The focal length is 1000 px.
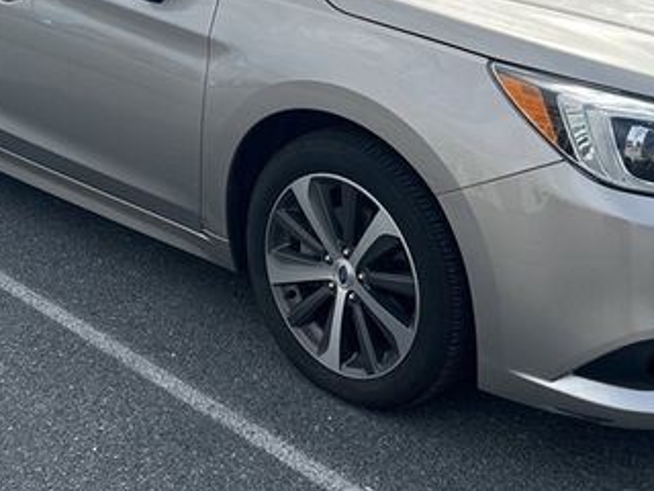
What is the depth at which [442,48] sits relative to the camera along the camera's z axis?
249 cm

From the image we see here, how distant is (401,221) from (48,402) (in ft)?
3.97

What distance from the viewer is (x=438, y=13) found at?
255cm

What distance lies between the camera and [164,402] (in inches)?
119

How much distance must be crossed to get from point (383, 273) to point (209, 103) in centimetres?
75

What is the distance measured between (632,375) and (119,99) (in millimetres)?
1852

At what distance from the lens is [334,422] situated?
2895 mm

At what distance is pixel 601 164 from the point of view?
224 centimetres

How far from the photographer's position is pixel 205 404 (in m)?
3.00

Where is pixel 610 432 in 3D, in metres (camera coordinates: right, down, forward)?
(0.80, 0.53, 2.84)

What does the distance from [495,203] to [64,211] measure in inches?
102

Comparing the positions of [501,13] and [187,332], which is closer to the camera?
[501,13]

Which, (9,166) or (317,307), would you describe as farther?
(9,166)

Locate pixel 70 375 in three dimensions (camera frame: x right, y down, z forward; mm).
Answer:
(-789, 397, 3152)

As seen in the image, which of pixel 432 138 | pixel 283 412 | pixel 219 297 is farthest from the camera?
pixel 219 297

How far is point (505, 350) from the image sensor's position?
8.14ft

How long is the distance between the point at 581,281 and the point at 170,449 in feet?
3.99

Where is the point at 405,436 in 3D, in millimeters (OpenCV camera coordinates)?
(220, 529, 2819)

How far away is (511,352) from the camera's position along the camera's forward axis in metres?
2.47

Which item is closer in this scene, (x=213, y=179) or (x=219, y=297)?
(x=213, y=179)

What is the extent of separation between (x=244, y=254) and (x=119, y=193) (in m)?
0.56

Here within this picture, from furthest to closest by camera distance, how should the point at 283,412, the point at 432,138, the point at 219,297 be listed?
1. the point at 219,297
2. the point at 283,412
3. the point at 432,138

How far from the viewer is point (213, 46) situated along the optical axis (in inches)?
116
